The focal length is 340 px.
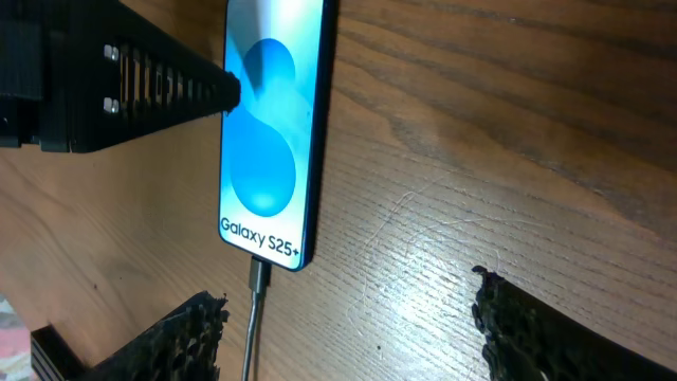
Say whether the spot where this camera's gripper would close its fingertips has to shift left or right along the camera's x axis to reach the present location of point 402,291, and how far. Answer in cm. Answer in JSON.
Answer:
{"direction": "right", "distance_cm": 3.5}

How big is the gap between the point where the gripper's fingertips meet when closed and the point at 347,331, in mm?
113

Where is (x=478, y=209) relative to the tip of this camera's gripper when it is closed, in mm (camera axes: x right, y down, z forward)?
(63, -26, 56)

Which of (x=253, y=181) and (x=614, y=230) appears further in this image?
(x=253, y=181)

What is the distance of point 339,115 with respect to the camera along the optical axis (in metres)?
0.182

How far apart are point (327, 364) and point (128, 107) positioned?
178 millimetres

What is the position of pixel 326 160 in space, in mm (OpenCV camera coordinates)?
(-5, -16, 191)

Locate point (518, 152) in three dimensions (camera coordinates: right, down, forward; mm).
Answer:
(75, -15, 140)

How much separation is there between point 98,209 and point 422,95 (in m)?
0.342

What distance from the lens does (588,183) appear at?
12.8 cm

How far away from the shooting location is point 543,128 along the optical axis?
13.4 centimetres

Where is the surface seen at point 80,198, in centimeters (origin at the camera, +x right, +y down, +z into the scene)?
(-27.2, 1.0, 36.4)

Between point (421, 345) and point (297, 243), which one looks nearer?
point (421, 345)

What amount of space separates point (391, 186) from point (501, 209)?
0.051 metres

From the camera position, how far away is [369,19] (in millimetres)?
167

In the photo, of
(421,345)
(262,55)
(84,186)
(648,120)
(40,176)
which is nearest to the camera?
(648,120)

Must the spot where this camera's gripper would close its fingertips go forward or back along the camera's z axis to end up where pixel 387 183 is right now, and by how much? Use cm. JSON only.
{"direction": "forward", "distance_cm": 7.8}

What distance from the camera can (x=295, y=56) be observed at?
182mm

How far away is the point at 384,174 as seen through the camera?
173mm

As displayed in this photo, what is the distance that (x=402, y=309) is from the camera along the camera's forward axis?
6.96 inches

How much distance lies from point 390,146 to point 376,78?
3.4 cm

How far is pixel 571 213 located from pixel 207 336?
0.447 feet

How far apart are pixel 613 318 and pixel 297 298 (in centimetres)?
15.6

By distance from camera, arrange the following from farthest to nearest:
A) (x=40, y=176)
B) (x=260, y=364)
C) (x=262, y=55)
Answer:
1. (x=40, y=176)
2. (x=260, y=364)
3. (x=262, y=55)

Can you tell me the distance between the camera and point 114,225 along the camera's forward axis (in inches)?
13.05

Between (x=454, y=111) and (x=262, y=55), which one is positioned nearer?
(x=454, y=111)

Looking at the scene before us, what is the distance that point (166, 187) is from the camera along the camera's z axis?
276 millimetres
